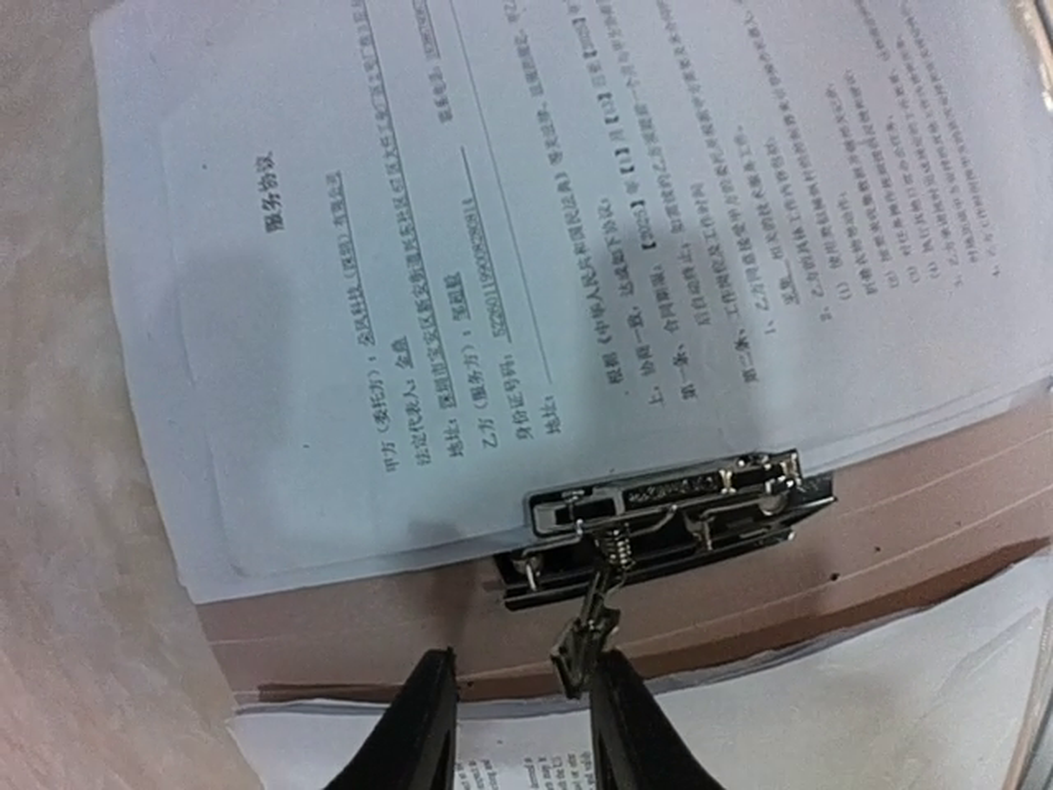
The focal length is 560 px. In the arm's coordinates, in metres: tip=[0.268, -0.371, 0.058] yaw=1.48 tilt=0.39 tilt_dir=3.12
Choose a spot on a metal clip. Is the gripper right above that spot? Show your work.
Metal clip: at (675, 507)
Spot straight below the gripper: (530, 570)
Offset right in the picture ≈ 0.039 m
Offset up in the picture ≈ 0.018 m
Picture right, in the arm's axes = (cos(yaw), sin(yaw)) = (cos(1.48), sin(1.48)) = (0.091, 0.996)
Picture up, in the arm's axes = (-sin(yaw), cos(yaw)) = (-0.996, 0.091)
Move = offset right · picture right + offset up · picture up = 0.039 · (0.091, 0.996) + 0.018 · (-0.996, 0.091) = (-0.014, 0.040) m
Target = tip + move = (0.268, -0.371) + (-0.014, 0.040) = (0.254, -0.331) m
Length of the move = √((-0.014)² + 0.040²) = 0.042 m
Lined up (within 0.02 m)? 0.042 ≥ 0.02, so no
